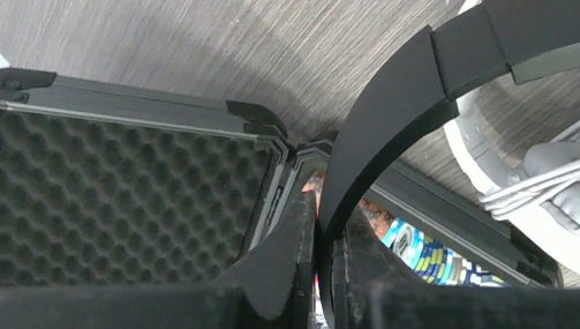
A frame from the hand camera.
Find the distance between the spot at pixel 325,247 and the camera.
Depth: 4.1 inches.
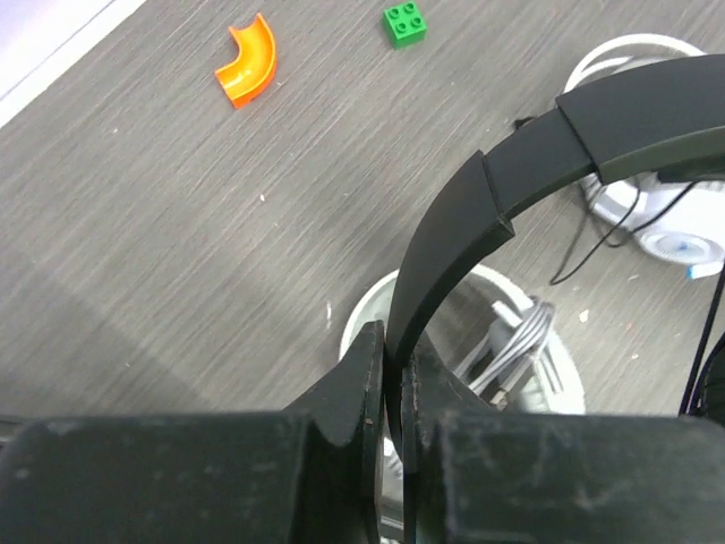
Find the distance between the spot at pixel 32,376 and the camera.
Depth: 16.9 inches.
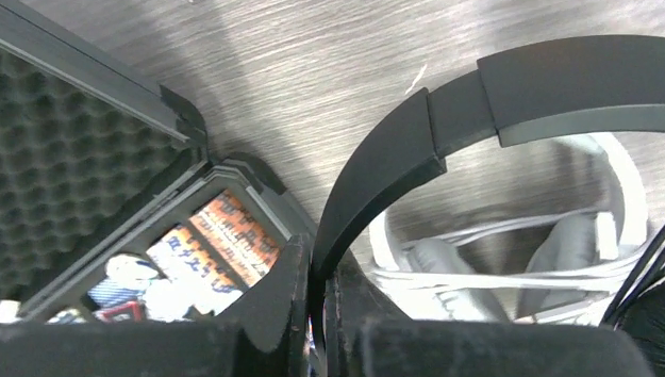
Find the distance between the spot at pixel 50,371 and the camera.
Depth: 1.2 inches.
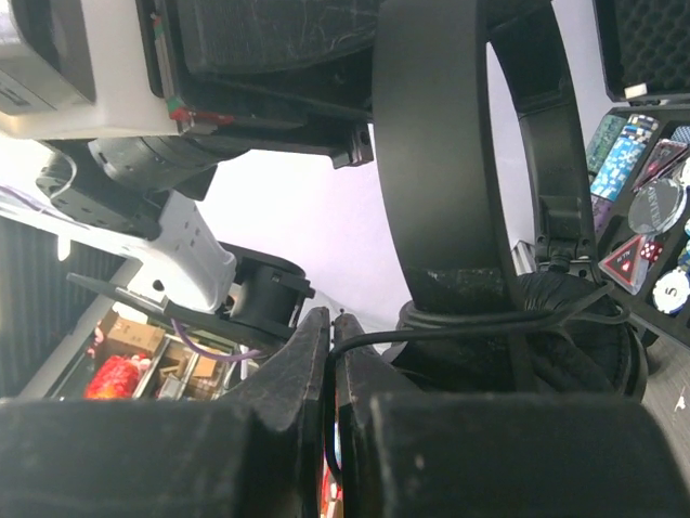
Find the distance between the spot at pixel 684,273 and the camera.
Depth: 15.9 inches.
